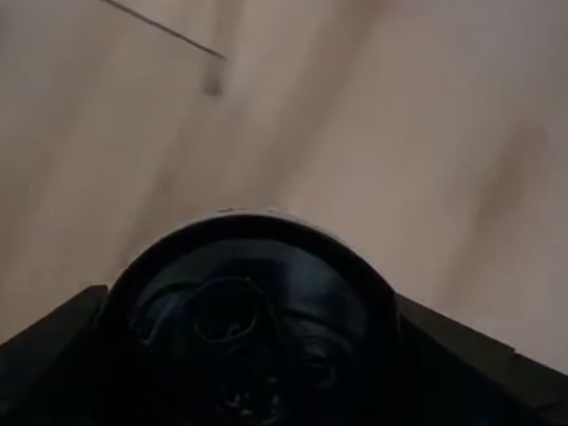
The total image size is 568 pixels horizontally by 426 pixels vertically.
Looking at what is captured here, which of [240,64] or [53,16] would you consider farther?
[240,64]

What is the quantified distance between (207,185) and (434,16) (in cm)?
18.2

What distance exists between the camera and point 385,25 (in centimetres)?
33.4

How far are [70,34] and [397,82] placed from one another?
20.1 centimetres

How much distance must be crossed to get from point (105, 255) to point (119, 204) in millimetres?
28

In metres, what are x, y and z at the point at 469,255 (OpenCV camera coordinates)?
(0.115, 0.027, 0.337)

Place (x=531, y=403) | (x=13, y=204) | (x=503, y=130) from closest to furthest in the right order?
(x=531, y=403), (x=13, y=204), (x=503, y=130)

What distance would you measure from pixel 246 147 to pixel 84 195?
0.351ft

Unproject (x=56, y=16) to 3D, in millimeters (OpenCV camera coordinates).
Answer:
(-121, -105, 252)

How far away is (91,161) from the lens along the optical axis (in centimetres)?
25.2

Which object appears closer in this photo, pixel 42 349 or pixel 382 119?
pixel 42 349

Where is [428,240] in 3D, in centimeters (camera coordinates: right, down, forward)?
(8.9, 1.7, 33.3)

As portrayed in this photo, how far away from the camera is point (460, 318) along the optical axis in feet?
1.096

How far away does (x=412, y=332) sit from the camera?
0.091m

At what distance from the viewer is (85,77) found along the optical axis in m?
0.254

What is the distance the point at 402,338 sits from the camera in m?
0.094

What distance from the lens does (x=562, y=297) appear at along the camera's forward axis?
0.347 meters

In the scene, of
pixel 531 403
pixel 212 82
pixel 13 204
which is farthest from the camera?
pixel 212 82

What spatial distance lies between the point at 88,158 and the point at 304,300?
20.3 cm

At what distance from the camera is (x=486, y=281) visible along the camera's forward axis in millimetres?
338

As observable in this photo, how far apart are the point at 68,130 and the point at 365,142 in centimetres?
18.0

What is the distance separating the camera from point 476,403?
7.6cm

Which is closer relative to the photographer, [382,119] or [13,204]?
[13,204]
